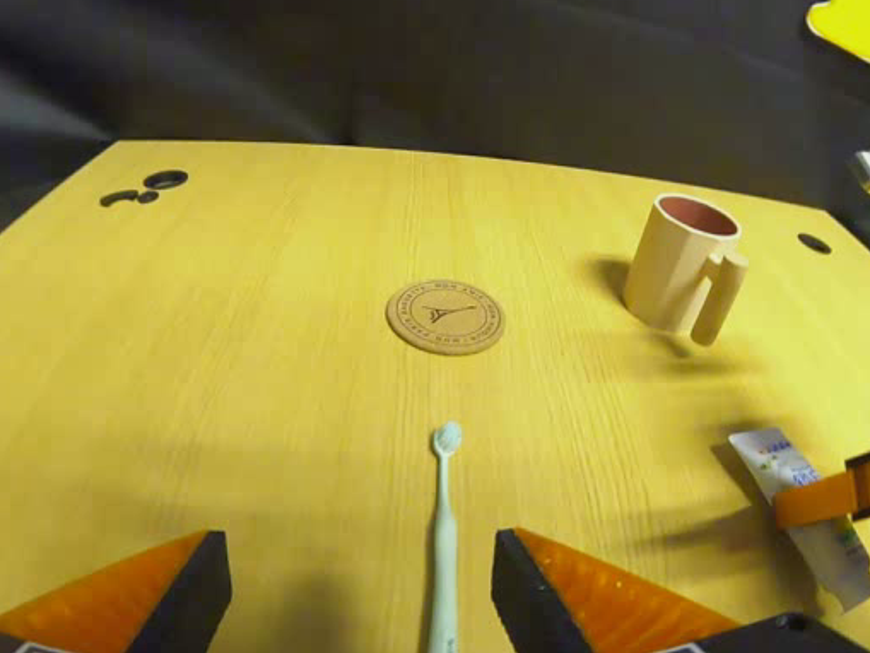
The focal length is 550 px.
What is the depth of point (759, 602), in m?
0.193
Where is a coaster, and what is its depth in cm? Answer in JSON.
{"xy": [445, 317], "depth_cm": 40.5}
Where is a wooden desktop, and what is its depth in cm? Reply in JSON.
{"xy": [93, 390], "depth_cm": 32.1}
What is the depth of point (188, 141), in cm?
68.1
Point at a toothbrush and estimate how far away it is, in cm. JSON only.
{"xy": [443, 561], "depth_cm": 23.4}
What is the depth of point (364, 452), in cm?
29.8
